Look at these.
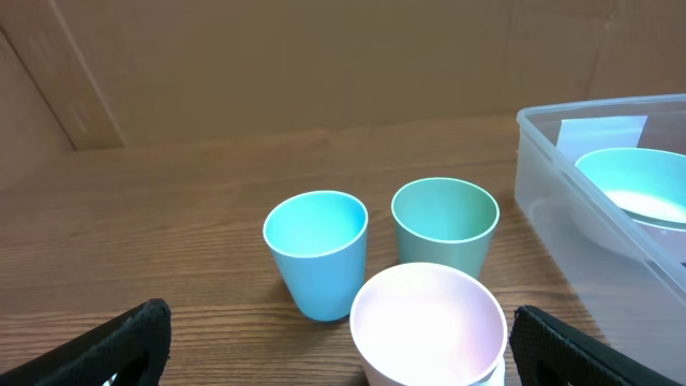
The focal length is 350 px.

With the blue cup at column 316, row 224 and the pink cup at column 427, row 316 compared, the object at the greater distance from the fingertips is the blue cup.
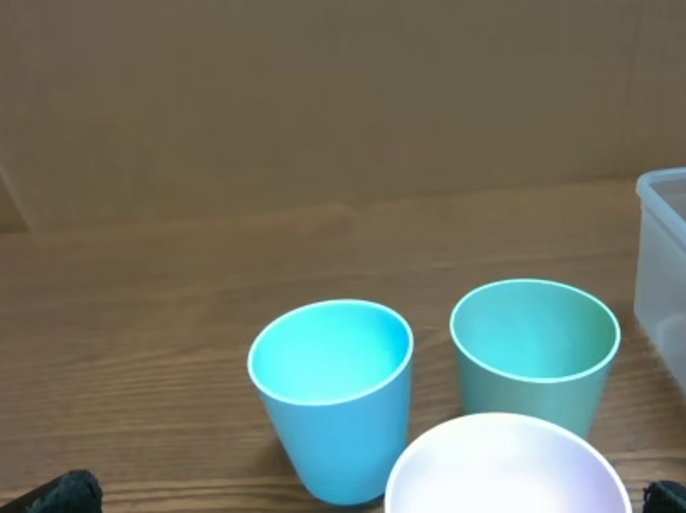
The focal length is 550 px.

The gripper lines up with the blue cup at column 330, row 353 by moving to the left.
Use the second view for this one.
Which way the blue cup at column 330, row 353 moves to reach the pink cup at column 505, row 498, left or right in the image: right.
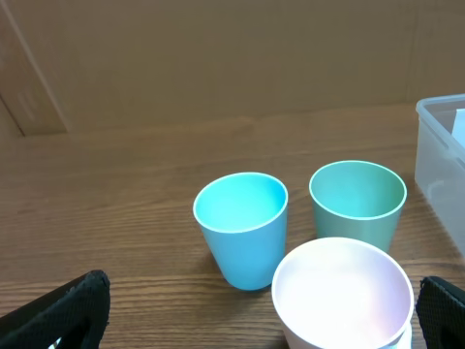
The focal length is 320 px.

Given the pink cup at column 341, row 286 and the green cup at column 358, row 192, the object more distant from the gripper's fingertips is the green cup.
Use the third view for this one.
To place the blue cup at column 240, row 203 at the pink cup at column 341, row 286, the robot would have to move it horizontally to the right in the image.
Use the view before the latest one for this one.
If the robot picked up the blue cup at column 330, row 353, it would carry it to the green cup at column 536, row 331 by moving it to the right in the frame.
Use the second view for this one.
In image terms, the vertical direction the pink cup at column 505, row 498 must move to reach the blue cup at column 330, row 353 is up.
